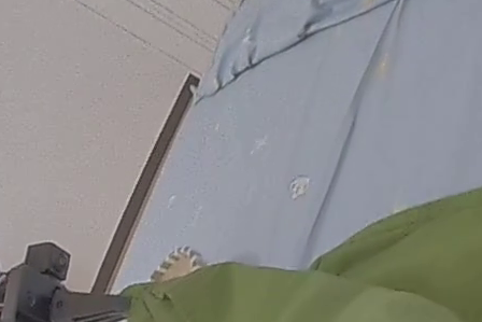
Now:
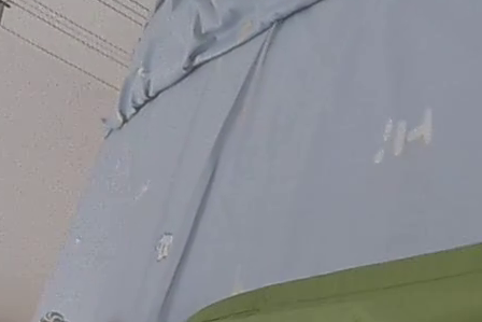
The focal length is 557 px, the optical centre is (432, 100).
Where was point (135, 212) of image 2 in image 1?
[253, 162]
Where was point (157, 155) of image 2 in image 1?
[274, 112]
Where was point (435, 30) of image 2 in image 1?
out of view
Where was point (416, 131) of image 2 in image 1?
out of view
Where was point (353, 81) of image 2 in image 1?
out of view
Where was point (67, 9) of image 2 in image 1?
out of view
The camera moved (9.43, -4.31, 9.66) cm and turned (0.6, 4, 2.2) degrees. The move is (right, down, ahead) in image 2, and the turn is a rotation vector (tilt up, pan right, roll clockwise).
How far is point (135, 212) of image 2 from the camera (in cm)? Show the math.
In image 1: (253, 162)
Lens distortion: too large to triangulate
Depth ≈ 75.5 cm
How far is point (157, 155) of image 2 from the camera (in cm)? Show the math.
In image 1: (274, 112)
Lens distortion: too large to triangulate
Depth ≈ 80.3 cm
